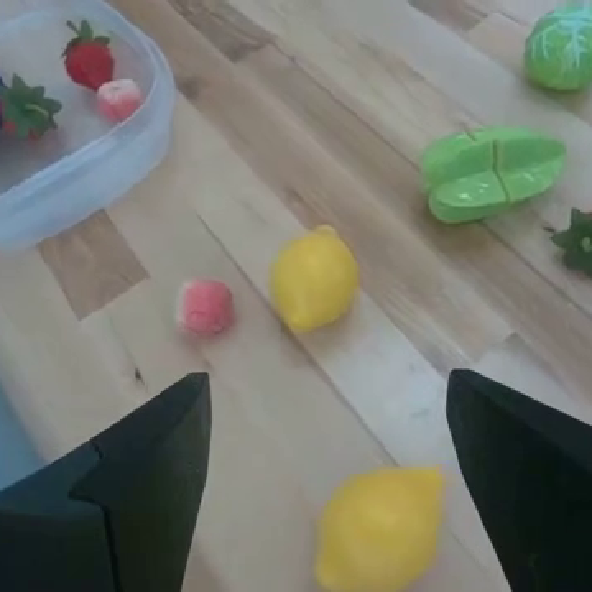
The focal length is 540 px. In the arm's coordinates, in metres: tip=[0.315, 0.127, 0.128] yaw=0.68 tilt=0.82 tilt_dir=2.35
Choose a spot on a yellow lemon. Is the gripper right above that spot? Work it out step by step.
Yellow lemon: pixel (379, 527)
Going straight down, the gripper lands at: (339, 483)
Error right in the image ≈ 0.014 m
Error up in the image ≈ -0.021 m
Image right, in the arm's axes = (cos(yaw), sin(yaw)) = (cos(0.68), sin(0.68)) = (0.778, 0.629)
Image up, in the arm's axes = (-sin(yaw), cos(yaw)) = (-0.629, 0.778)
Move = error right × image right + error up × image up = 0.014 × (0.778, 0.629) + (-0.021) × (-0.629, 0.778) = (0.024, -0.008) m
Goal = tip + move = (0.315, 0.127) + (0.024, -0.008) = (0.339, 0.119) m
Length of the move = √(0.024² + (-0.008)²) = 0.025 m
Lined up (within 0.02 m)? 0.025 ≥ 0.02, so no
